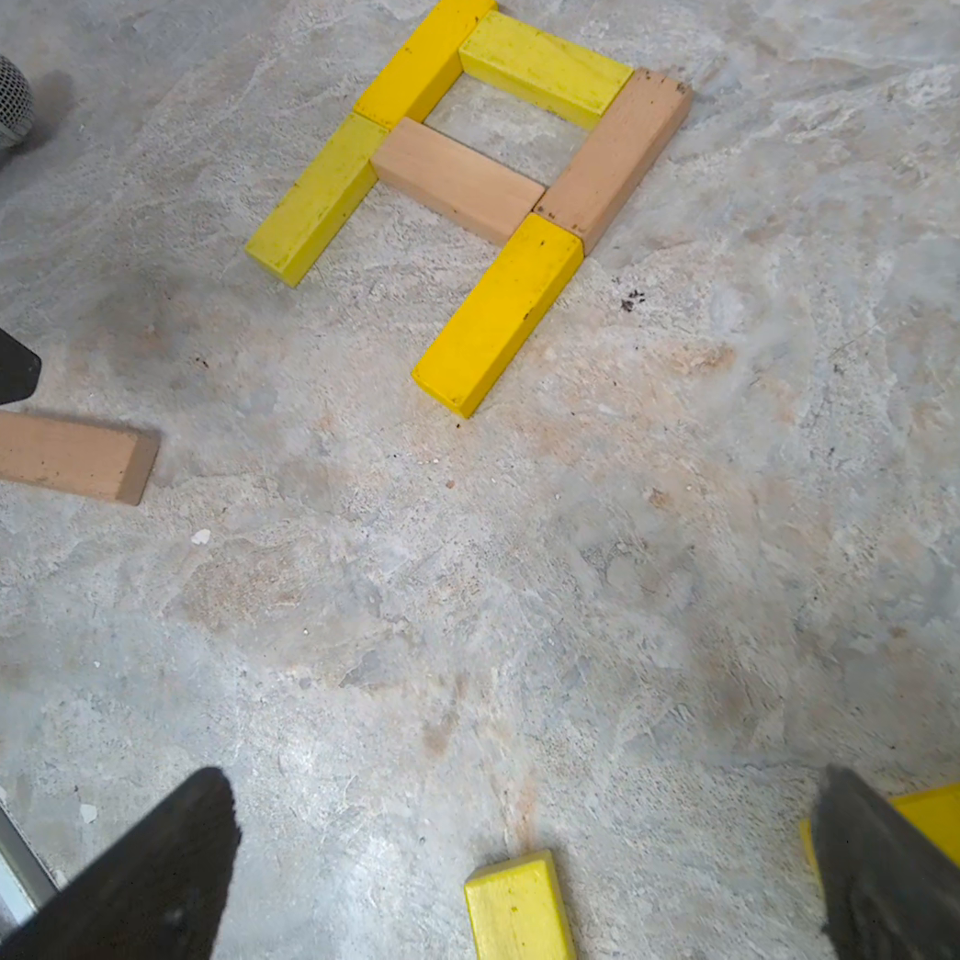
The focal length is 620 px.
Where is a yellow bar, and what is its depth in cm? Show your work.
Location: (328, 192)
Edge pixels: (268, 268), (379, 126)
Span in pixels = sqrt((379 - 268)^2 + (268 - 126)^2) = 180 px
Physical span ≈ 9.0 cm
Distance from the camera = focal length * physical span / span in pixels = 620 * 9.0 / 180 = 31.0 cm
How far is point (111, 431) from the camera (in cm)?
29.4
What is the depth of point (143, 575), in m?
0.281
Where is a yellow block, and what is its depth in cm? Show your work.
Location: (487, 330)
Edge pixels: (437, 398), (562, 228)
Span in pixels = sqrt((562 - 437)^2 + (398 - 228)^2) = 211 px
Physical span ≈ 9.2 cm
Distance from the camera = focal length * physical span / span in pixels = 620 * 9.2 / 211 = 27.0 cm
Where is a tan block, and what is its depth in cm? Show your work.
Location: (622, 146)
Edge pixels: (564, 227), (668, 79)
Span in pixels = sqrt((668 - 564)^2 + (227 - 79)^2) = 181 px
Physical span ≈ 8.7 cm
Distance from the camera = focal length * physical span / span in pixels = 620 * 8.7 / 181 = 29.8 cm
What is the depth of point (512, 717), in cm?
23.4
